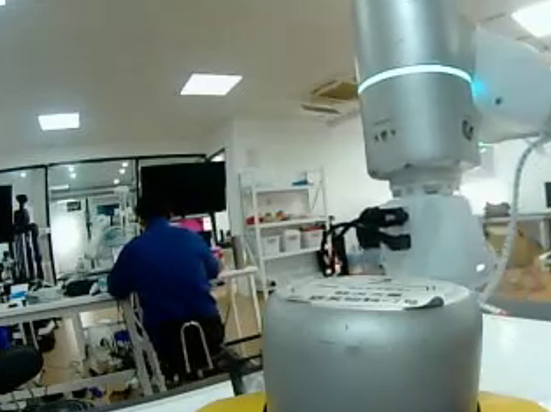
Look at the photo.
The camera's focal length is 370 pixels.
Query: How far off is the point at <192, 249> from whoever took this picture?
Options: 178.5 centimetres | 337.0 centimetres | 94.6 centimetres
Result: 178.5 centimetres
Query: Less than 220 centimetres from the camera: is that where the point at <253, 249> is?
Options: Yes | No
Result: No
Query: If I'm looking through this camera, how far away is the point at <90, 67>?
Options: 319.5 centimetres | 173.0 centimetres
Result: 319.5 centimetres
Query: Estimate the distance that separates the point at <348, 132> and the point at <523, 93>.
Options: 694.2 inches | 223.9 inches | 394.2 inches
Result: 223.9 inches
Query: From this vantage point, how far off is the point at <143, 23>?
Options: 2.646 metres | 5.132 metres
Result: 2.646 metres
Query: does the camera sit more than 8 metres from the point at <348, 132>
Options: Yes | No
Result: No
